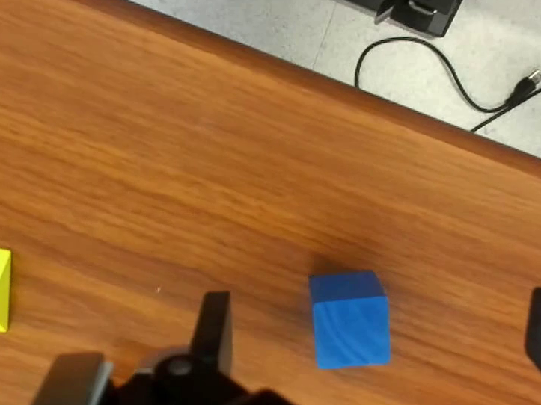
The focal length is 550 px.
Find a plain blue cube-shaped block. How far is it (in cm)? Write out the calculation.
Position in the image: (350, 330)
Opposite edges: (346, 272), (355, 366)
Size in the image = √((355 - 346)² + (366 - 272)²) = 94 px
Physical size ≈ 3.9 cm
Depth = focal length · physical size / size in the image = 550 · 3.9 / 94 = 22.8 cm
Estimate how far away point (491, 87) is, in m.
0.97
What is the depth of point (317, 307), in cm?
20.8
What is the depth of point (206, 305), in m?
0.14
